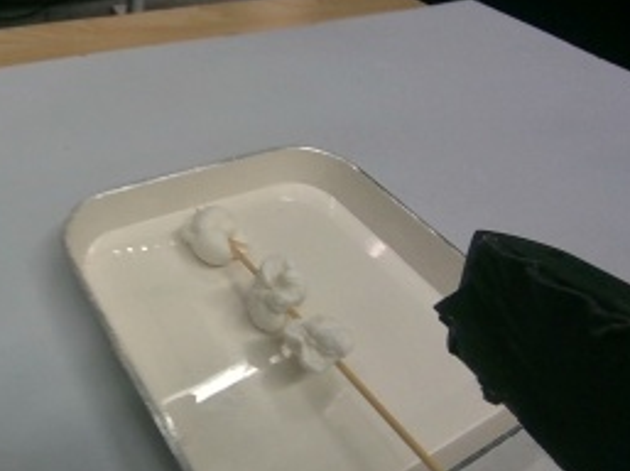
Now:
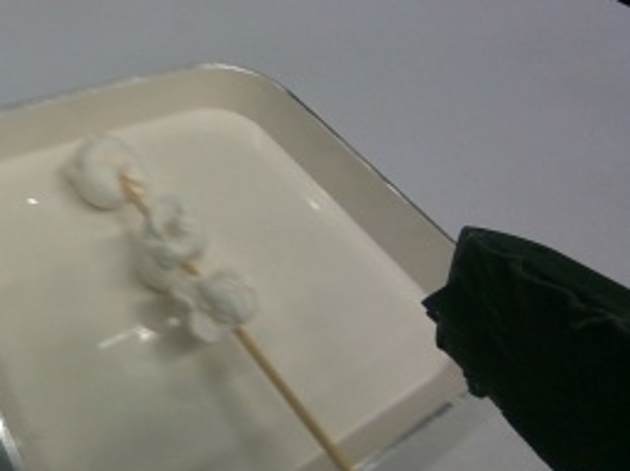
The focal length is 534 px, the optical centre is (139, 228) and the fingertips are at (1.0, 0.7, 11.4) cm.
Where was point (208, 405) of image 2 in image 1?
[316, 424]
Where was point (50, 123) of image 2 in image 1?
[168, 196]
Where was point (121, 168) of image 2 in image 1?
[229, 232]
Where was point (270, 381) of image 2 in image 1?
[370, 404]
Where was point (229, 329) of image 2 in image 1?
[332, 362]
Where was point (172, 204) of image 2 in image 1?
[280, 261]
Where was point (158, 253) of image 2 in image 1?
[270, 301]
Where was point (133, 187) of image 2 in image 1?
[239, 248]
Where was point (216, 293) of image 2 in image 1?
[322, 331]
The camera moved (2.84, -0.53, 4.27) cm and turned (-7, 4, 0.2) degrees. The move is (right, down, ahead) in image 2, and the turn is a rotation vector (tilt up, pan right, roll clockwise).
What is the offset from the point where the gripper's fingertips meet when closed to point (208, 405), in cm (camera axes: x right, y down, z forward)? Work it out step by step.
Same point in image 1: (316, 424)
Lens distortion: small
With the camera's turn undone = (316, 424) rotated by (7, -4, -0.2) degrees = (271, 349)
Shift in x = 271 − 208 = 63 px
Pixels from centre = 271 − 139 = 132 px
Depth = (focal length × move right − pixels from centre × move ahead) ÷ shift = (534 × 2.84 − 132 × 4.27) ÷ 63 = (1516.56 − 563.64) ÷ 63 = 952.92 ÷ 63 = 15.1 cm
Right of the camera = (x − centre x) × depth ÷ focal length = (208 − 139) × 15.1 ÷ 534 = 2.0 cm
Down from the camera = (y − centre y) × depth ÷ focal length = (405 − 228) × 15.1 ÷ 534 = 5.0 cm
From the fingertips = (right, down, depth) − fingertips = (2.0, 5.0, 15.1) − (1.0, 0.7, 11.4) = (1.0, 4.3, 3.7) cm
If I closed now, would that point be between the fingertips? no
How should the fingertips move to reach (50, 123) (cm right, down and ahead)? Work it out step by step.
Same point in image 1: (168, 196)
Lens distortion: small
With the camera's turn undone = (168, 196) rotated by (7, -4, -0.2) degrees = (131, 130)
Shift in x = 131 − 50 = 81 px
Pixels from centre = 131 − 139 = -8 px
Depth = (focal length × move right − pixels from centre × move ahead) ÷ shift = (534 × 2.84 − (-8) × 4.27) ÷ 81 = (1516.56 − (-34.16)) ÷ 81 = 1550.72 ÷ 81 = 19.1 cm
Right of the camera = (x − centre x) × depth ÷ focal length = (50 − 139) × 19.1 ÷ 534 = -3.2 cm
Down from the camera = (y − centre y) × depth ÷ focal length = (123 − 228) × 19.1 ÷ 534 = -3.8 cm
From the fingertips = (right, down, depth) − fingertips = (-3.2, -3.8, 19.1) − (1.0, 0.7, 11.4) = (-4.2, -4.5, 7.7) cm
If I closed now, would that point be between the fingertips? no
